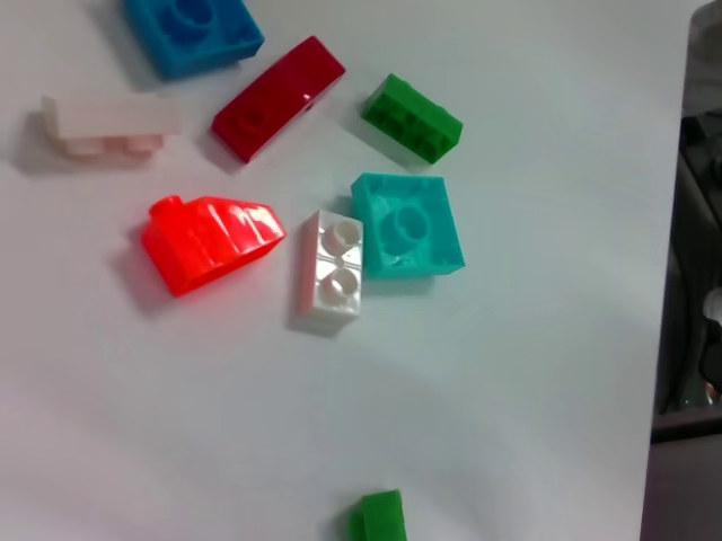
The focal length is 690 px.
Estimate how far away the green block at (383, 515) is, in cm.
19.2
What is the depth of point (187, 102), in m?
0.205
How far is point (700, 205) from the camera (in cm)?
142.5
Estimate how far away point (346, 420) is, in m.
0.196
